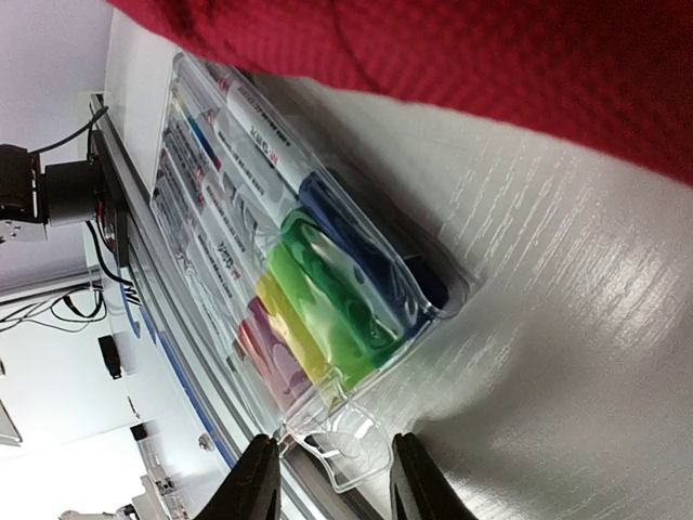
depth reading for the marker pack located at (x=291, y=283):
95 millimeters
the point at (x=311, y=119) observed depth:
99 millimeters
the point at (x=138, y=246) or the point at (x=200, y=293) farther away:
the point at (x=138, y=246)
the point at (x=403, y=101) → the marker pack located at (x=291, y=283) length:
52 millimeters
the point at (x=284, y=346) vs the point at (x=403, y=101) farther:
the point at (x=284, y=346)
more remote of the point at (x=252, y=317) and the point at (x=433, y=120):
the point at (x=252, y=317)
